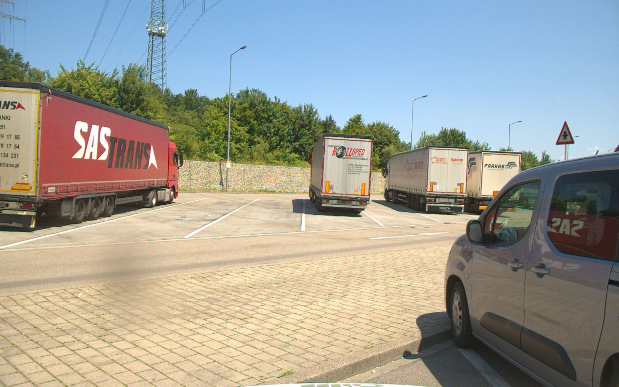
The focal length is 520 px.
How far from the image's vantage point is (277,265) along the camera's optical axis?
8.97m

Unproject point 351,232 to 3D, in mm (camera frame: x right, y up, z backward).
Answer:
(1309, -1434, -18640)

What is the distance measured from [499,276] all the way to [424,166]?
28.9 meters

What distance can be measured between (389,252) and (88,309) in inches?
275

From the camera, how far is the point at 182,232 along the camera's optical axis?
16.8 meters

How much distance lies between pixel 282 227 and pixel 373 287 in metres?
12.3

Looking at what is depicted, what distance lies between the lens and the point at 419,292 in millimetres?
7287

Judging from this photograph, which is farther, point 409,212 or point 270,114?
point 270,114

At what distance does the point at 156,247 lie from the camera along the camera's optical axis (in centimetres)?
1275

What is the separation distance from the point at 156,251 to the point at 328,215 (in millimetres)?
14844

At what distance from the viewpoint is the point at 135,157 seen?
898 inches

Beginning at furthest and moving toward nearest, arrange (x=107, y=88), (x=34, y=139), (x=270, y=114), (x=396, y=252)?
1. (x=270, y=114)
2. (x=107, y=88)
3. (x=34, y=139)
4. (x=396, y=252)

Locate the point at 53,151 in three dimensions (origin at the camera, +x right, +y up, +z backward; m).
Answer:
(-7.74, 1.11, -15.42)

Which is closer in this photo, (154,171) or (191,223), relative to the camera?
(191,223)

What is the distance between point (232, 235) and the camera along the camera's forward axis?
54.0 feet

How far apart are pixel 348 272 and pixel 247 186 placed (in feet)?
138

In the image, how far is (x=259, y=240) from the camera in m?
15.0

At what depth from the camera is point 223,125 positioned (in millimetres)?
51411

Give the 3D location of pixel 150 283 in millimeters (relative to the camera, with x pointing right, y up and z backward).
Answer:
(-2282, -1228, -7218)

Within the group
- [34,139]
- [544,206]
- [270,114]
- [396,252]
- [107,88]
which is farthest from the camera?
[270,114]

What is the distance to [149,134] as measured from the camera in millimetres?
24584

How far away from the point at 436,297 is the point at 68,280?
5436 mm
